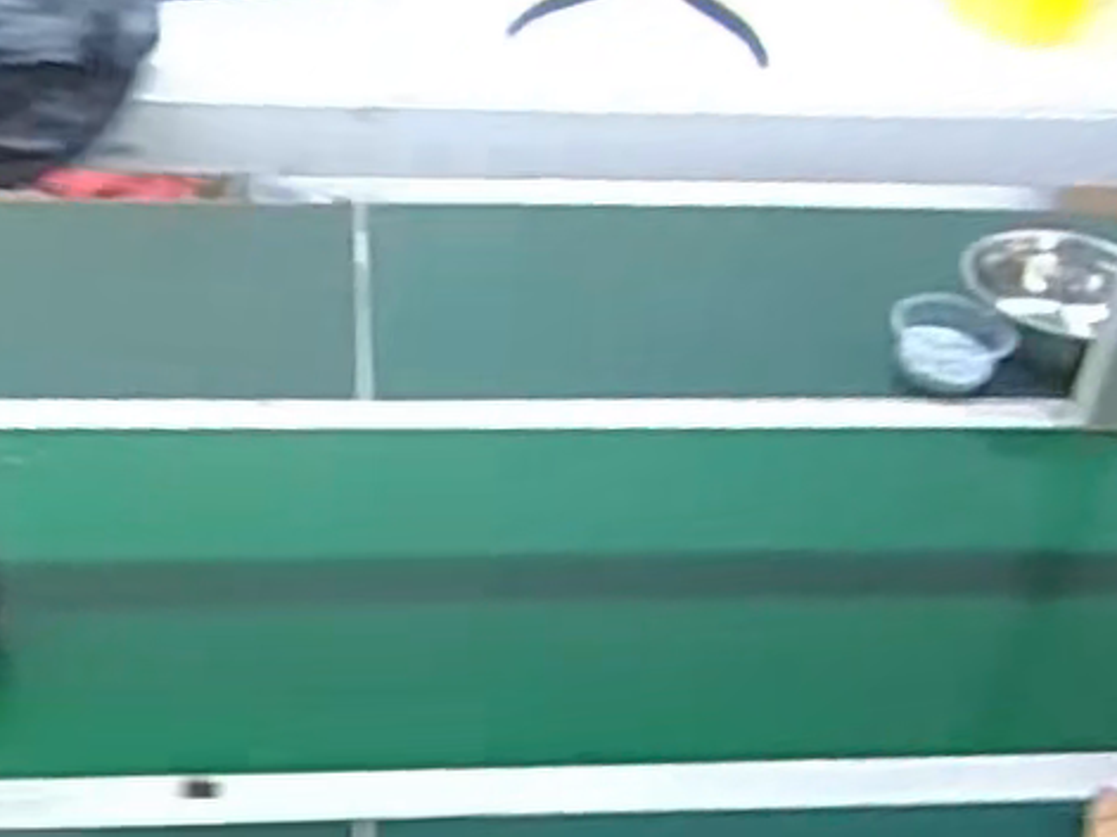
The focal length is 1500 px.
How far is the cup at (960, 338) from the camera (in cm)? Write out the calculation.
Endpoints: (890, 344), (1017, 344)
Actual size ≈ 11.6 cm
Size in the image = 1017 - 890 = 127 px
Distance from the camera = focal length × actual size / size in the image = 1500 × 11.6 / 127 = 137.0 cm
